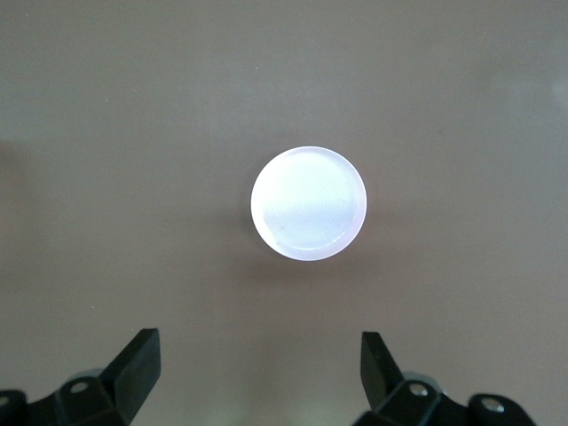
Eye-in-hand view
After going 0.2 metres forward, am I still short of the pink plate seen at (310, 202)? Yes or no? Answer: Yes
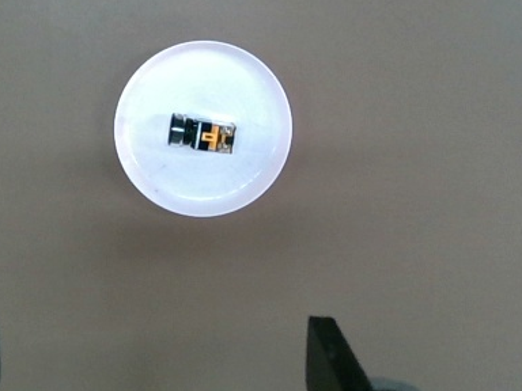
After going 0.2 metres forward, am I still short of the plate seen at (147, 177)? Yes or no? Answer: Yes
